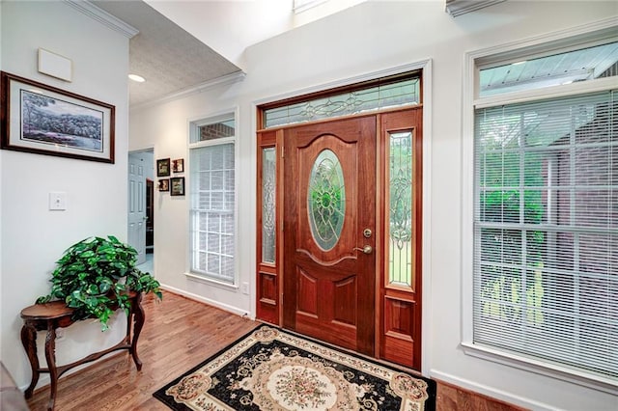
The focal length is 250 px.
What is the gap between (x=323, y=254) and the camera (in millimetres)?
2279

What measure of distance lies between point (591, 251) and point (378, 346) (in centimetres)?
154

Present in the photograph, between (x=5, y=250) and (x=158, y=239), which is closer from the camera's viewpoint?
(x=5, y=250)

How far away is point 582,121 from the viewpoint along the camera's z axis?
1477mm

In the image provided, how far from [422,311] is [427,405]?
1.87ft

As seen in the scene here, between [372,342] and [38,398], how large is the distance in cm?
234

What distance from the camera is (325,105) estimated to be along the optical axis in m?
2.32

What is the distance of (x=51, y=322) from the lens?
1479 millimetres

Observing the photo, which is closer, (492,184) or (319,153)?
(492,184)

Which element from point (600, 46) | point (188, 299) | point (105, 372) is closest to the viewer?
point (600, 46)

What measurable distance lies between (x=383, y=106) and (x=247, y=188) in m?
1.59

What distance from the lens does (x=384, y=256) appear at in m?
2.02

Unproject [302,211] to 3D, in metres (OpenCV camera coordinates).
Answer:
(-0.06, 0.06, 2.38)

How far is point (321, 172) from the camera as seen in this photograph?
230cm

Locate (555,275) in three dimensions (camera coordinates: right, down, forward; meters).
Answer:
(1.55, 0.44, 1.55)

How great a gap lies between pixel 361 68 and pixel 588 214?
6.02 feet

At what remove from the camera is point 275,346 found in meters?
2.18

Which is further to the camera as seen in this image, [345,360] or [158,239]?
[158,239]

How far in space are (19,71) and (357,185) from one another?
2.45 metres

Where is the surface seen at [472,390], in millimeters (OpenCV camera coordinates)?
(1129, 1276, 1694)

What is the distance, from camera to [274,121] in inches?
103

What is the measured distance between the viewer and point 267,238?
8.66 ft

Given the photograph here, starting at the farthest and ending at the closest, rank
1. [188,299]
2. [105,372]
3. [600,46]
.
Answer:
[188,299], [105,372], [600,46]
